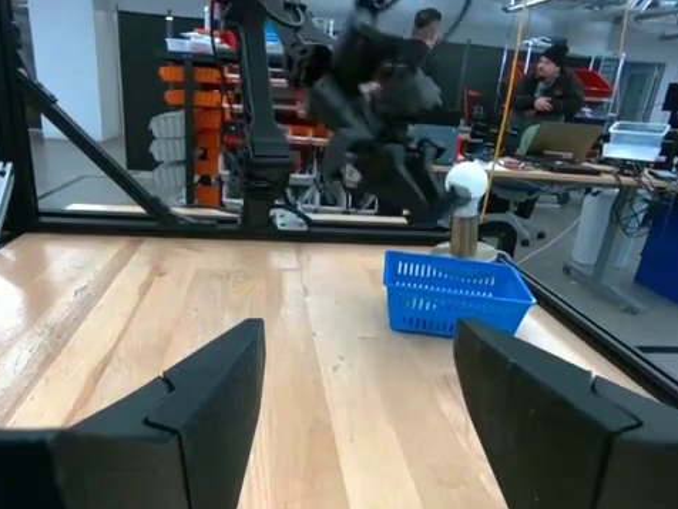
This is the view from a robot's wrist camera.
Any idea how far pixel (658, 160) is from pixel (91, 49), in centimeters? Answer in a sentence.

distance from pixel (658, 160) to pixel (91, 49) is roughly 465.6 cm

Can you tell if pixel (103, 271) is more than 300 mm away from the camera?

Yep.

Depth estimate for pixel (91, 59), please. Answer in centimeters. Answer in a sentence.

From where the picture was taken, pixel (91, 59) is about 424.7 cm away.

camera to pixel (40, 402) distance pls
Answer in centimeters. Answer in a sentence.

Pixel (40, 402) has a depth from the camera of 33.2 cm.

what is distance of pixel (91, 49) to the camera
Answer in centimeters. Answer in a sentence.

Relative to the camera, pixel (91, 49) sits at a depth of 421.7 cm.

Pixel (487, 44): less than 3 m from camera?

Nope.

